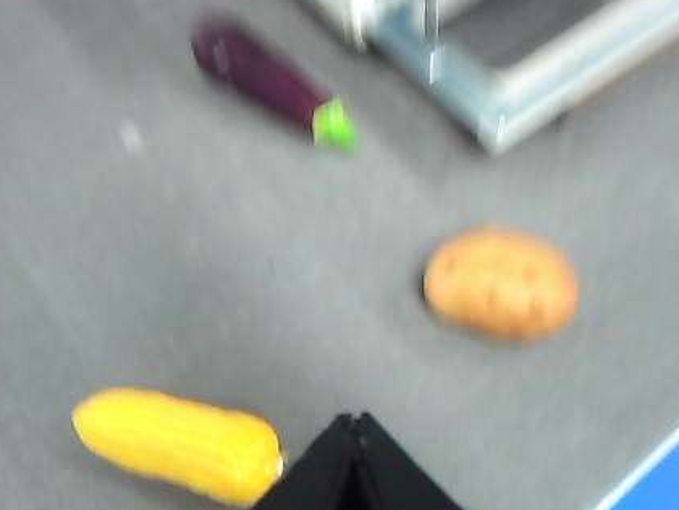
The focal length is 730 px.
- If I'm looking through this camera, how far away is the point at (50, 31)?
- 68.3 centimeters
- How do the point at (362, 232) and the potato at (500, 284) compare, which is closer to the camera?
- The potato at (500, 284)
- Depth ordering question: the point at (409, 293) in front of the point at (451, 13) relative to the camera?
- Yes
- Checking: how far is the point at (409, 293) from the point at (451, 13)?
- 25.7 centimeters
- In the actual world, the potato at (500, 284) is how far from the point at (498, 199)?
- 10.6 centimeters
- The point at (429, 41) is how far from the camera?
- 54.5 centimeters
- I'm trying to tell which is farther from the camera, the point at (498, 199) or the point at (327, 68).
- The point at (327, 68)
